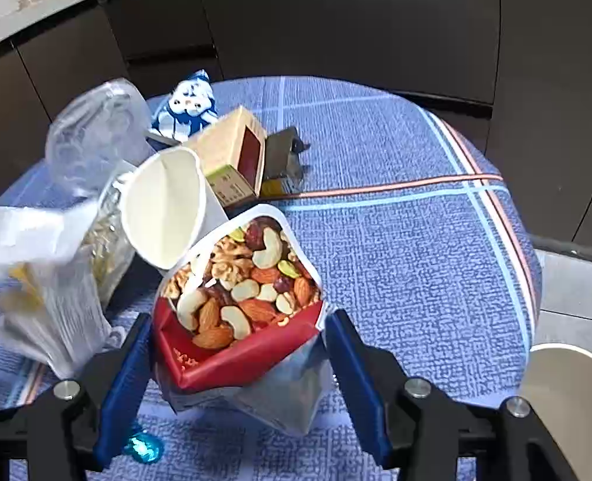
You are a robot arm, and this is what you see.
What depth does the camera see pixel 41,130 at?
29.1 inches
Need the farther of pixel 444,211 and pixel 23,167 from the camera.
pixel 23,167
how far away is pixel 240,247 from the camera in this shot
4.6 inches
Please compare pixel 194,162 and pixel 189,350 and say which is nearer to the camera.
pixel 189,350
How far is pixel 348,349 from me, looking through this camera?
3.8 inches
